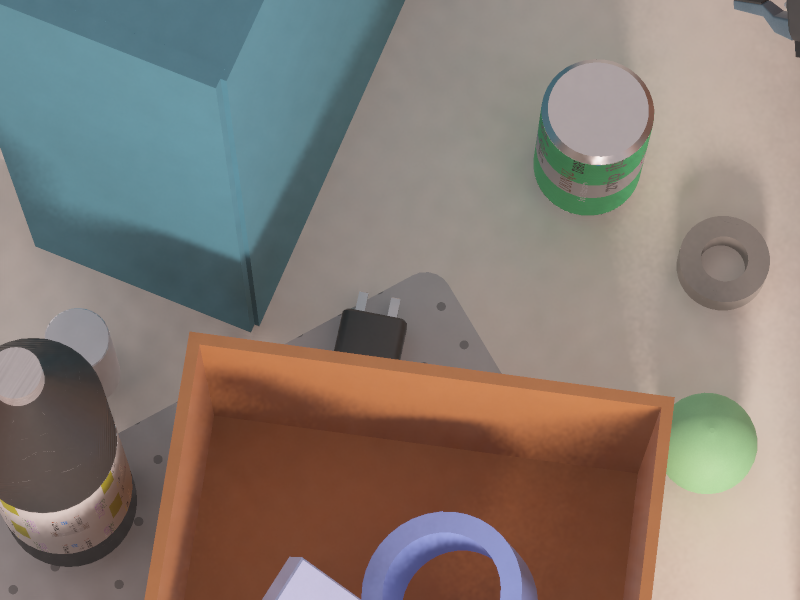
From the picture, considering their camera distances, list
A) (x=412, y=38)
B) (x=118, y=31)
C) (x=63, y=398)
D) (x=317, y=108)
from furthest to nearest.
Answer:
1. (x=412, y=38)
2. (x=317, y=108)
3. (x=63, y=398)
4. (x=118, y=31)

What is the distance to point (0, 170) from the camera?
6.536 feet

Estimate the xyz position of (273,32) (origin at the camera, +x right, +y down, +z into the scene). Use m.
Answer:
(-0.070, -0.148, 1.608)

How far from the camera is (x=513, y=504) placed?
75.56 inches

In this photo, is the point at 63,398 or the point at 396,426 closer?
the point at 63,398

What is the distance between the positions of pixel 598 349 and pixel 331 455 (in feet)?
0.640

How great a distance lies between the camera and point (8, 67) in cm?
163.9

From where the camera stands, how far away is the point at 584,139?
74.20 inches

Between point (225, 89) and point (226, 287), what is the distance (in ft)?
1.147

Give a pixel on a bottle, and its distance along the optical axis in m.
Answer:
[60, 456], 1.677 m

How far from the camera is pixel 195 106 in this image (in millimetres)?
1572

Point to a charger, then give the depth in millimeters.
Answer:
(371, 331), 1934 millimeters

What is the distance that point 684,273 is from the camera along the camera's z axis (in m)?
1.954

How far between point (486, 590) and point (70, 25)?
545 mm

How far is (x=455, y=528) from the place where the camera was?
1813mm

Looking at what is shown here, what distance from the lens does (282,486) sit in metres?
1.922

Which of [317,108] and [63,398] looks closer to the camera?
[63,398]

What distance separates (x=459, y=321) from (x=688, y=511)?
0.200 meters

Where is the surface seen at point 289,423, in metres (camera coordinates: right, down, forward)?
(-0.074, 0.082, 1.928)
